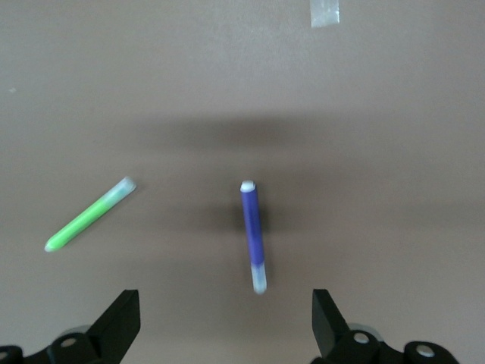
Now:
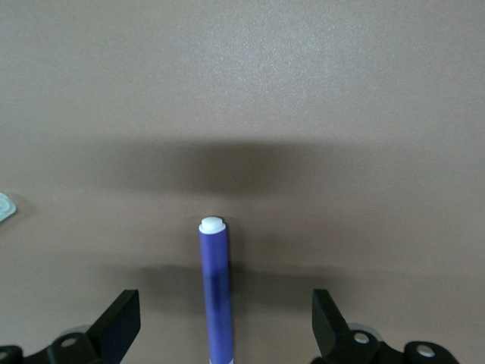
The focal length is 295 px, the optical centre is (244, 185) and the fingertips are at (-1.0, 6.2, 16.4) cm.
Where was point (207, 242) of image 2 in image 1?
[246, 196]
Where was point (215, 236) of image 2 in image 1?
[250, 193]
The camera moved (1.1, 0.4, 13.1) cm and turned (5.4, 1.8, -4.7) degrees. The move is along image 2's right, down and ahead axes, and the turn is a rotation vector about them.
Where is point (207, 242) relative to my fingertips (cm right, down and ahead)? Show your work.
Same point in image 1: (246, 196)
Lens distortion: small
Corrected for the turn = (246, 196) rotated by (-5.4, -1.8, 4.7) degrees = (235, 224)
Shift in x = 235 - 207 = 28 px
Pixels from centre = 235 - 244 = -9 px
Depth = (focal length * move right - pixels from centre * move ahead) / shift = (295 * 1.1 - (-9) * 13.1) / 28 = (324.5 - (-117.9)) / 28 = 442.4 / 28 = 15.8 cm
Right of the camera = (x - centre x) * depth / focal length = (207 - 244) * 15.8 / 295 = -2.0 cm
Down from the camera = (y - centre y) * depth / focal length = (242 - 185) * 15.8 / 295 = 3.1 cm
From the fingertips = (right, down, depth) - fingertips = (-2.0, 3.1, 15.8) - (-1.0, 6.2, 16.4) = (-1.0, -3.1, -0.6) cm
Between the fingers? no
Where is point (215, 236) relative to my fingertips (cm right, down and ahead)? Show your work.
Same point in image 1: (250, 193)
Lens distortion: small
Corrected for the turn = (250, 193) rotated by (-5.4, -1.8, 4.7) degrees = (239, 221)
Shift in x = 239 - 215 = 24 px
Pixels from centre = 239 - 244 = -5 px
Depth = (focal length * move right - pixels from centre * move ahead) / shift = (295 * 1.1 - (-5) * 13.1) / 24 = (324.5 - (-65.5)) / 24 = 390 / 24 = 16.2 cm
Right of the camera = (x - centre x) * depth / focal length = (215 - 244) * 16.2 / 295 = -1.6 cm
Down from the camera = (y - centre y) * depth / focal length = (236 - 185) * 16.2 / 295 = 2.8 cm
From the fingertips = (right, down, depth) - fingertips = (-1.6, 2.8, 16.2) - (-1.0, 6.2, 16.4) = (-0.6, -3.4, -0.2) cm
Between the fingers? no
